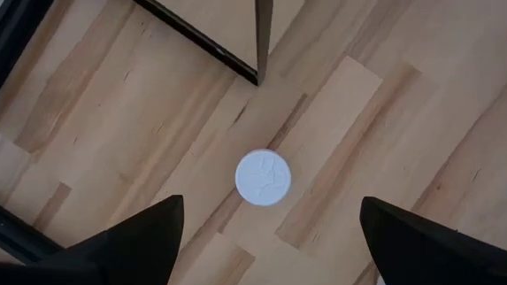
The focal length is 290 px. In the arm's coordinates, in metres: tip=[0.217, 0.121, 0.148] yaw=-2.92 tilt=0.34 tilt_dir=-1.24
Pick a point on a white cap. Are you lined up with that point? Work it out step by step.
White cap: at (263, 175)
Spot straight below the gripper: (272, 189)
Offset right in the picture ≈ -0.007 m
Offset up in the picture ≈ 0.009 m
Picture right, in the arm's axes = (cos(yaw), sin(yaw)) = (cos(-2.92), sin(-2.92)) = (-0.976, -0.220)
Picture up, in the arm's axes = (-sin(yaw), cos(yaw)) = (0.220, -0.976)
Move = offset right * picture right + offset up * picture up = -0.007 * (-0.976, -0.220) + 0.009 * (0.220, -0.976) = (0.009, -0.007) m
Target = tip + move = (0.217, 0.121) + (0.009, -0.007) = (0.226, 0.114) m
Distance to move = sqrt(0.009^2 + (-0.007)^2) = 0.011 m
Lined up (within 0.02 m)? 0.011 < 0.02, so yes
